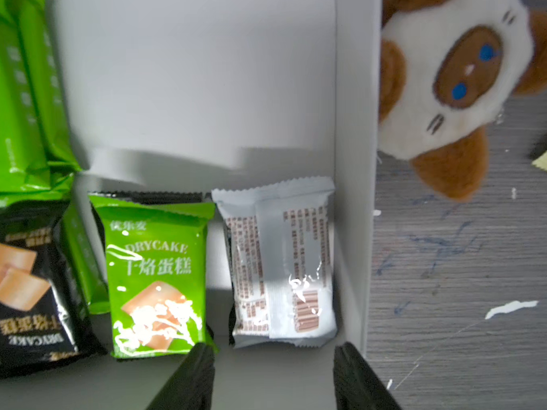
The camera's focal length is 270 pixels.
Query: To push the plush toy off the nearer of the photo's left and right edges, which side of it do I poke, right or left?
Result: left
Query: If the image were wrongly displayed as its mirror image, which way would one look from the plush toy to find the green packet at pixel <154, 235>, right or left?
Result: right
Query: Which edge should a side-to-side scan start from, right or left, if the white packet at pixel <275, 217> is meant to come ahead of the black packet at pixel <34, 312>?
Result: right
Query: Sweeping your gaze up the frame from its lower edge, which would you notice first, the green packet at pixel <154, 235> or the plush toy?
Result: the green packet
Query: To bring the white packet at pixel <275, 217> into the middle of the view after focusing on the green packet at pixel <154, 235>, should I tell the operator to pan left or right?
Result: right
